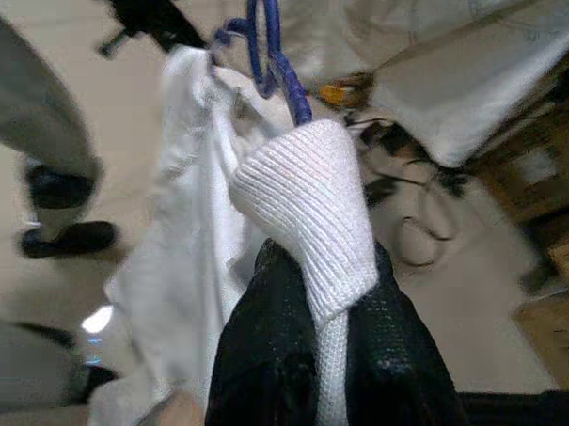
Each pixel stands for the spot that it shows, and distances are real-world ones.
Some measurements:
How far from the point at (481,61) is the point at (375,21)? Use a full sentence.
The point at (481,61) lies at a distance from the point at (375,21) of about 16.8 cm.

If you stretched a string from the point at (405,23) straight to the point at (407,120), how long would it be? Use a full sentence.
The distance from the point at (405,23) to the point at (407,120) is 19.0 cm.

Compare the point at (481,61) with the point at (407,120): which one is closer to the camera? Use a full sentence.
Of the point at (481,61) and the point at (407,120), the one in front from the camera's view is the point at (481,61).

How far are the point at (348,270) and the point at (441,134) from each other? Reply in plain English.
Straight-line distance, the point at (348,270) to the point at (441,134): 61.5 cm.

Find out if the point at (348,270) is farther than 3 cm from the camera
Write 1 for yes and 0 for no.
1

